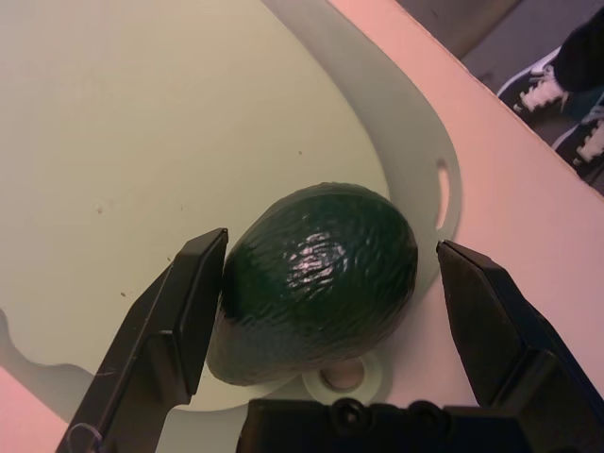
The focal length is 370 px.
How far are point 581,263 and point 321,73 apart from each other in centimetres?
13.2

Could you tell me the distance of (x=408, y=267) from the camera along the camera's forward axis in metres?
0.108

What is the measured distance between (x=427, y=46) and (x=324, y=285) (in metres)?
0.112

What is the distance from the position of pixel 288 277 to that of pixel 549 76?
3.187 feet

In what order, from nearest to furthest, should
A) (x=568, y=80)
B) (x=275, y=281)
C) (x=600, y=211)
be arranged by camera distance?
(x=275, y=281) < (x=600, y=211) < (x=568, y=80)

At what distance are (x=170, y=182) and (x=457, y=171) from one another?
0.124 metres

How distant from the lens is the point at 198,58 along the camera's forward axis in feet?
0.523

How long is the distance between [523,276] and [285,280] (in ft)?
0.363

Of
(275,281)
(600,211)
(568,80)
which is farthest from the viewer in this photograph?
(568,80)

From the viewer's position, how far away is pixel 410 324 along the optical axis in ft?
0.544

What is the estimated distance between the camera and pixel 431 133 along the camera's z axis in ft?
0.501

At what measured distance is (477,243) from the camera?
15.6 centimetres

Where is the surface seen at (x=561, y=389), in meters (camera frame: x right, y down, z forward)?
(0.051, 0.031, 0.072)

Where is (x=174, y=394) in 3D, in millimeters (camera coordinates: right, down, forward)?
(-29, 38, 85)

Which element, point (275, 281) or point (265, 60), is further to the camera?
point (265, 60)

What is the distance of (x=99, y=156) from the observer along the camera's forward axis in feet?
0.553

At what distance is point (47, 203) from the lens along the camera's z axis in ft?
0.570

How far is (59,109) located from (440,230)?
179 mm

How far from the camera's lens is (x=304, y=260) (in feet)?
0.331

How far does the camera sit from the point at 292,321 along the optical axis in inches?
4.08

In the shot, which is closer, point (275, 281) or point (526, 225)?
point (275, 281)

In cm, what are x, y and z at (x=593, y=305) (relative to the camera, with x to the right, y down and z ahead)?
(12.0, 3.1, 15.1)

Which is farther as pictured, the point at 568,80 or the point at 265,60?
the point at 568,80
